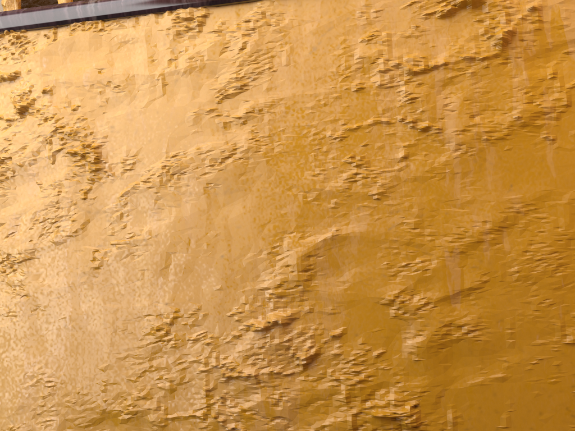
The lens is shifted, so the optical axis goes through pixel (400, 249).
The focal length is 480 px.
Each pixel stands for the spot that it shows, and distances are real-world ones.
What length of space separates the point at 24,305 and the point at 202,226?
0.43 m

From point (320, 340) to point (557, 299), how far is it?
482 millimetres

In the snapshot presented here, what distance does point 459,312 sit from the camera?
3.14 ft

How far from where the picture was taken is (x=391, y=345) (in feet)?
3.18

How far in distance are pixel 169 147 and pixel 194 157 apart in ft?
0.20

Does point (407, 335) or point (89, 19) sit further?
point (89, 19)

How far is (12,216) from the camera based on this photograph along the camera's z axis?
1.04 metres

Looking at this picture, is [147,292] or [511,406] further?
[147,292]

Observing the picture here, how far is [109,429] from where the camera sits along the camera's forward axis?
1021mm

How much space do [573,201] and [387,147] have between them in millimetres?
389

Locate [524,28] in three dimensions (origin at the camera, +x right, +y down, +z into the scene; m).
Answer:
(0.24, -0.44, 0.95)

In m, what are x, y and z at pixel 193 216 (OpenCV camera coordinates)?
(-0.44, -0.07, 1.01)

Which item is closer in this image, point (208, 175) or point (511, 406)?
point (511, 406)

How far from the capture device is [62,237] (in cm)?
103

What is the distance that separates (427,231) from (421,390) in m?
0.32

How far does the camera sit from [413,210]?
969 millimetres

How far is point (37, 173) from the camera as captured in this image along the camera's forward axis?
3.43 feet

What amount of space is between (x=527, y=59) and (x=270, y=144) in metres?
0.55

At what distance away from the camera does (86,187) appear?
103 centimetres

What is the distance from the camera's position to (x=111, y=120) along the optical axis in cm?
103

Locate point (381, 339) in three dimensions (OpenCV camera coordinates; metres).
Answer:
(-0.04, 0.18, 0.97)
